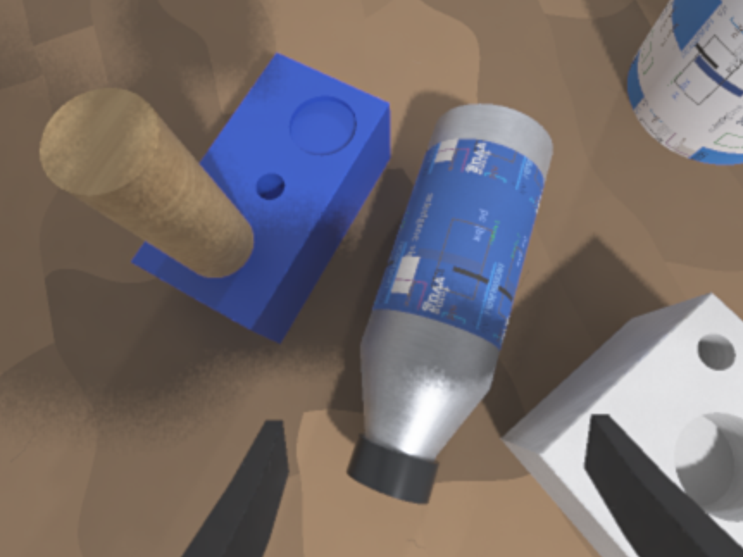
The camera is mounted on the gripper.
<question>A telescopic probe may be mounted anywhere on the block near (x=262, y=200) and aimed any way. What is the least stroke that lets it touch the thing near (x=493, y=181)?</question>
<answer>0.018 m</answer>
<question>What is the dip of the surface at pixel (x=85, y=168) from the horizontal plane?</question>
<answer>0 degrees</answer>
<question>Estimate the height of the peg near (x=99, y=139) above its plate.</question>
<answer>0.067 m</answer>
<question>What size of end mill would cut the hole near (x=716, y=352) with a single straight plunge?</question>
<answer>0.011 m</answer>
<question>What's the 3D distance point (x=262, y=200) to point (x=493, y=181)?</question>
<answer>0.083 m</answer>
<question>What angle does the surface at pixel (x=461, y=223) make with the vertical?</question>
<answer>83 degrees</answer>
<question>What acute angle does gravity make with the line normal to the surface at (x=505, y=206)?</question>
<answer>25 degrees</answer>
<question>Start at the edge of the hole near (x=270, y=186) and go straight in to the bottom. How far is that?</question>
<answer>0.011 m</answer>
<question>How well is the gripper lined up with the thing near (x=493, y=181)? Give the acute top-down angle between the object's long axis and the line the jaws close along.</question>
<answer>70 degrees</answer>
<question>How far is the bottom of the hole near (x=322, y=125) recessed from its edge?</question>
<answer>0.003 m</answer>
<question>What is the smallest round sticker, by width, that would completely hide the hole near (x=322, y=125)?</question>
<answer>0.026 m</answer>
